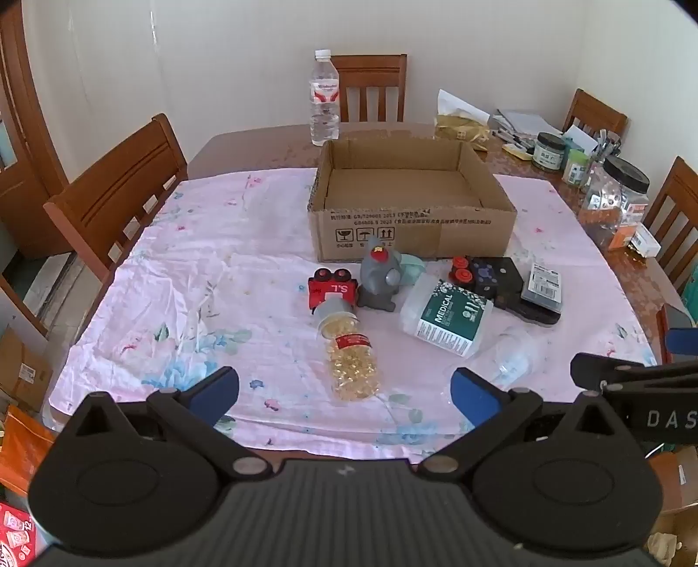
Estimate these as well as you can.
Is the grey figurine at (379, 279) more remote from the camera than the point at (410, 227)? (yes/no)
no
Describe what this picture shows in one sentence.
A black two-armed gripper with blue pads faces a dining table covered with a pale floral cloth, on which sit a cardboard box, a grey figurine, a red toy vehicle, bottles and other small items, with wooden chairs around it.
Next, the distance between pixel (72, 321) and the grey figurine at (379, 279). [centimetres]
around 187.7 cm
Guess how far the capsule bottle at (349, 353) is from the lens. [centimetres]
around 27.3 cm
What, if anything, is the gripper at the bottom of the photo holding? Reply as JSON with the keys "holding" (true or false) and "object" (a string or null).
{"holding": false, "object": null}
